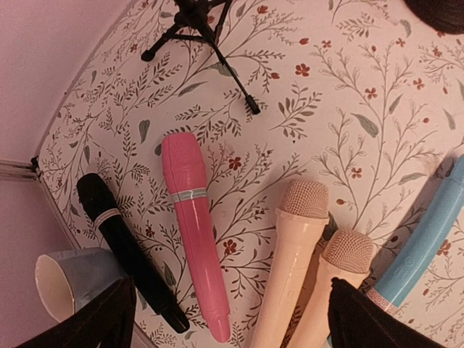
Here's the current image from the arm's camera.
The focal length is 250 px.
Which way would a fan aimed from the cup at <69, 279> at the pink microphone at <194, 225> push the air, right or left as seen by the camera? right
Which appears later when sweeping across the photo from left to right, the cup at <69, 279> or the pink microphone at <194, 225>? the pink microphone
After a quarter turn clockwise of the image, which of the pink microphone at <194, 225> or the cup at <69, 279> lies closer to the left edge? the cup
